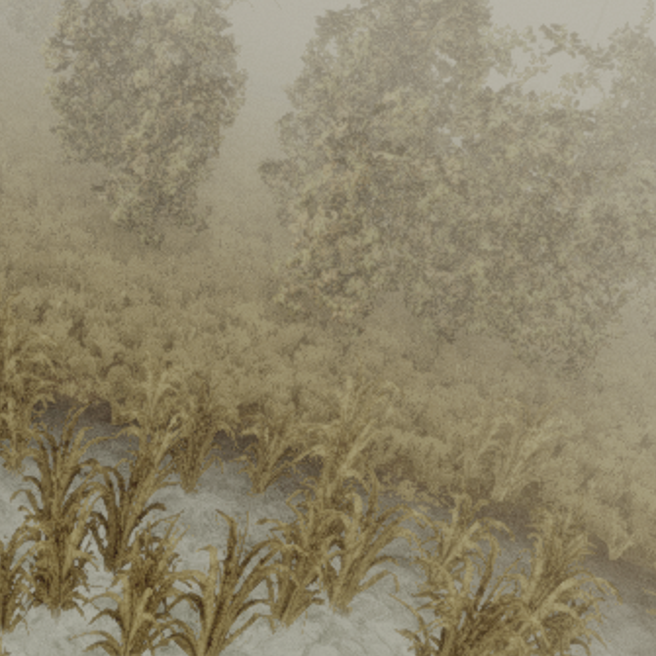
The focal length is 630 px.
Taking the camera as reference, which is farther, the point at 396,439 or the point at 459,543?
the point at 396,439

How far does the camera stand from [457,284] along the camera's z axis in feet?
36.6

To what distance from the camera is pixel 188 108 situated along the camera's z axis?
10037mm

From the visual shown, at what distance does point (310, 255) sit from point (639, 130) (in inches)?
286

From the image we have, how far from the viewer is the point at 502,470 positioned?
8.55 meters

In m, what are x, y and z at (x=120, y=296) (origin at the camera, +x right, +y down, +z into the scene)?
(-3.23, -0.52, 9.47)

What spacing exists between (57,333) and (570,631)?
6.61 m

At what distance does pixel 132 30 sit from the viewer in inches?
412

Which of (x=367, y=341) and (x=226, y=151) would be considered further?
(x=226, y=151)

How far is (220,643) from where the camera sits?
5.71m

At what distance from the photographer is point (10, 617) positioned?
5331 mm

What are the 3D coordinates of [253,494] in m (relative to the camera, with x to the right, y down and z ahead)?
(-0.90, 1.88, 7.62)

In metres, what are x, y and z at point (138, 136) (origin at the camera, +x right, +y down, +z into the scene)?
(-3.28, -3.32, 10.20)

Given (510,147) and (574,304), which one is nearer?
(510,147)

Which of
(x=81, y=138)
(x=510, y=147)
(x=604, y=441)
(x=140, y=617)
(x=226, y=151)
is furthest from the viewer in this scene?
(x=226, y=151)

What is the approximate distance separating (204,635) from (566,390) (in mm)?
8011

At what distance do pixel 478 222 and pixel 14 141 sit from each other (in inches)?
467

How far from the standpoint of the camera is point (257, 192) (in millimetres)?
15961

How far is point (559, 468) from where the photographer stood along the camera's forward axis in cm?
938

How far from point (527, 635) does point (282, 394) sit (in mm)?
3934

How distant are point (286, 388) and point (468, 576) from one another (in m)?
4.26

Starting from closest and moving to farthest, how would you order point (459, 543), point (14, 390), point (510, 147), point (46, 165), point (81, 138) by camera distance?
point (14, 390)
point (459, 543)
point (510, 147)
point (81, 138)
point (46, 165)

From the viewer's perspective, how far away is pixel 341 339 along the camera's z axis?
416 inches
